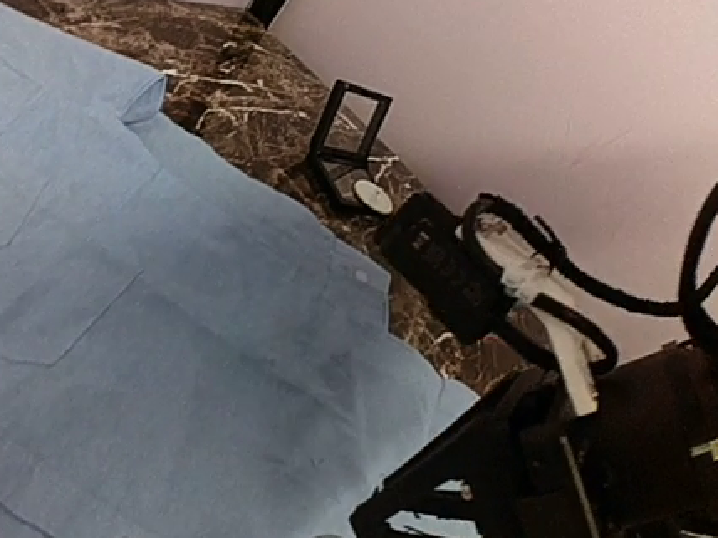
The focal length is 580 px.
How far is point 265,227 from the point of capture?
16.09 inches

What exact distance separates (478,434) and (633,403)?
0.051 meters

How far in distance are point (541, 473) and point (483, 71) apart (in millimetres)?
596

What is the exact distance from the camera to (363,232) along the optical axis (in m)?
0.502

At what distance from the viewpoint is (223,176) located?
1.387 feet

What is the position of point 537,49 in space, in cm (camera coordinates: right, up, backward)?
(21.0, 25.6, -62.0)

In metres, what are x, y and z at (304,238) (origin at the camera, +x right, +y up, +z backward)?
(-0.040, 0.022, -0.427)

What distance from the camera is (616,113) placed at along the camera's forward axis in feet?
1.938

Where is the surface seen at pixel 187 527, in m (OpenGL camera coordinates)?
(-0.076, -0.116, -0.233)

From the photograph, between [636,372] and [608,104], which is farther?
[608,104]

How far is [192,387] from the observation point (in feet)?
0.935

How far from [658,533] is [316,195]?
431 mm

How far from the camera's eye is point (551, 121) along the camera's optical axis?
63.2 cm

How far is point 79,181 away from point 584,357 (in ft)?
0.974

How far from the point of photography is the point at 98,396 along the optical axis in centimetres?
24.8

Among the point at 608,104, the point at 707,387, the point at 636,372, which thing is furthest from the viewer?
the point at 608,104

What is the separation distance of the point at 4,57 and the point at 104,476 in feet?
0.928

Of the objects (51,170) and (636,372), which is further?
(51,170)

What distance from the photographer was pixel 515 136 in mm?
659

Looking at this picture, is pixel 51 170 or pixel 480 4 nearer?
pixel 51 170

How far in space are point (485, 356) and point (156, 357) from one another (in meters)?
0.302

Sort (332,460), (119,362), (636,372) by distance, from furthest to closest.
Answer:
1. (332,460)
2. (119,362)
3. (636,372)

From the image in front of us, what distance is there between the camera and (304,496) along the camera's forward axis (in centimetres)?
28.4
